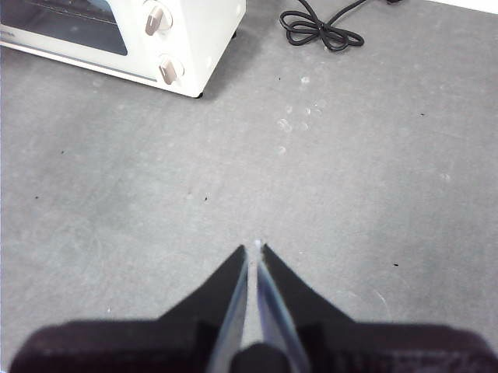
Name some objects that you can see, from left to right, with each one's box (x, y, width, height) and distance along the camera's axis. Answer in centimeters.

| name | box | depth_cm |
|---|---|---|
| white toaster oven | [0, 0, 246, 97] | 42.8 |
| black power cord | [279, 0, 88, 51] | 59.2 |

